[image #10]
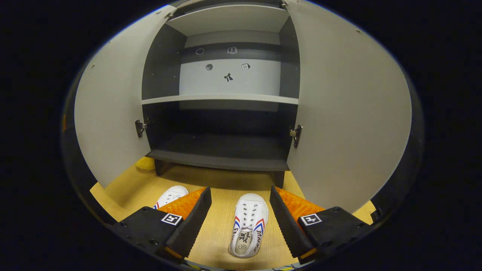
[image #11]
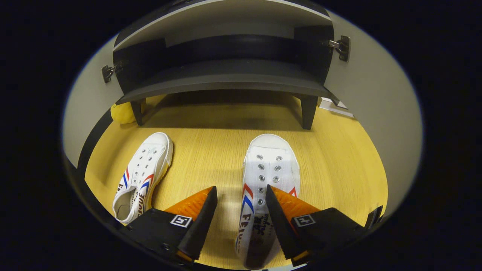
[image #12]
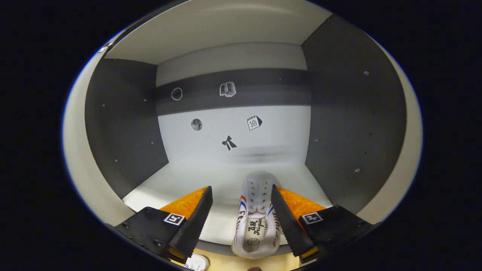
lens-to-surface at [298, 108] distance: 297 millimetres
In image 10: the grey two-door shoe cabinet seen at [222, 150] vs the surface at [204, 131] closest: The grey two-door shoe cabinet seen at [222, 150]
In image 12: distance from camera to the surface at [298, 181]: 268 millimetres
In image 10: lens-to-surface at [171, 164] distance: 424 millimetres
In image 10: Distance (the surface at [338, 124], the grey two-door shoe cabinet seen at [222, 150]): 317 millimetres
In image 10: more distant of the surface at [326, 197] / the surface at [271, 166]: The surface at [271, 166]
